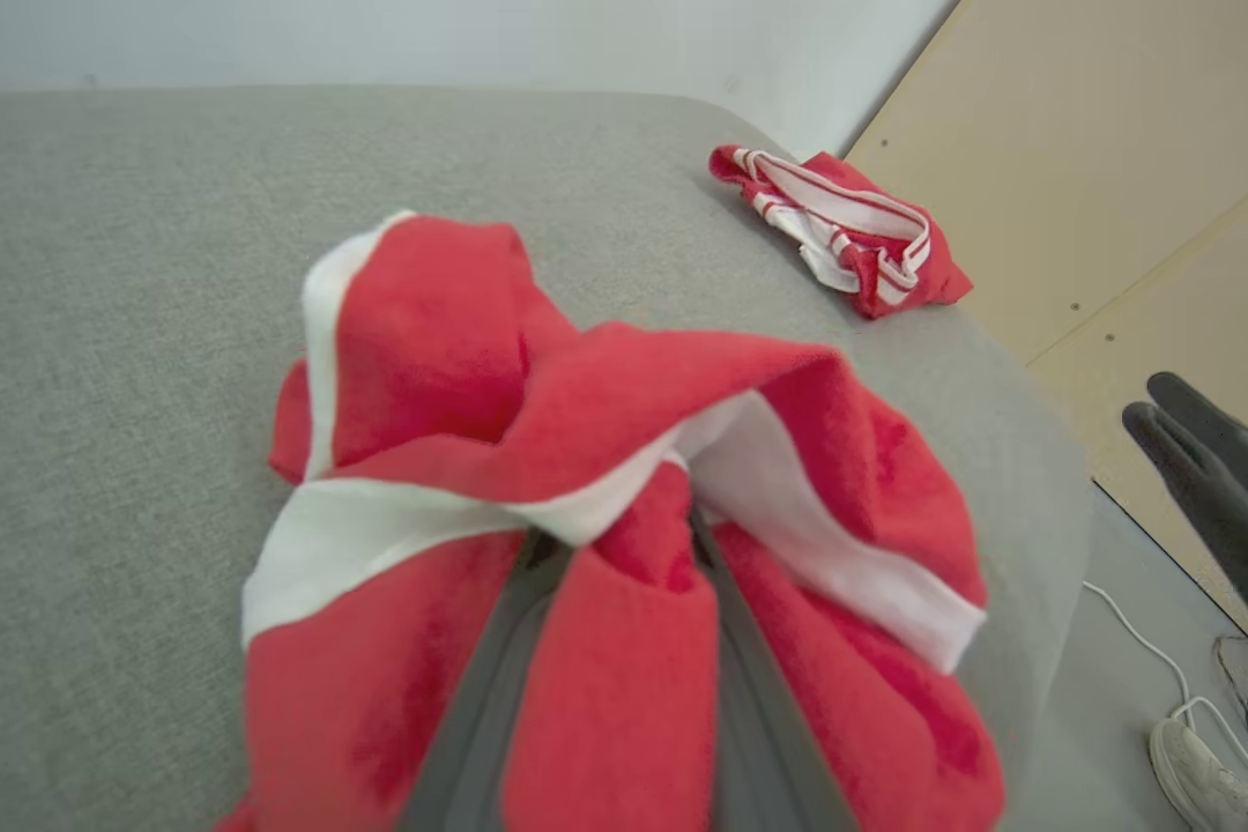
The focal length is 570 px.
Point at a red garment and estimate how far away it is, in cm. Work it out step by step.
Position in the image: (874, 246)
Edge pixels: (808, 263), (870, 183)
Apparent size = √((870 − 808)² + (263 − 183)²) = 101 px
Physical size ≈ 5.9 cm
Depth = focal length × physical size / apparent size = 570 × 5.9 / 101 = 33.3 cm
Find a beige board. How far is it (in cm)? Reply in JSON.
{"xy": [1090, 119], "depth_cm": 88.4}
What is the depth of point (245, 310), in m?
0.177
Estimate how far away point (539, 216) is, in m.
0.280
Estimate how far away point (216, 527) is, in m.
0.135
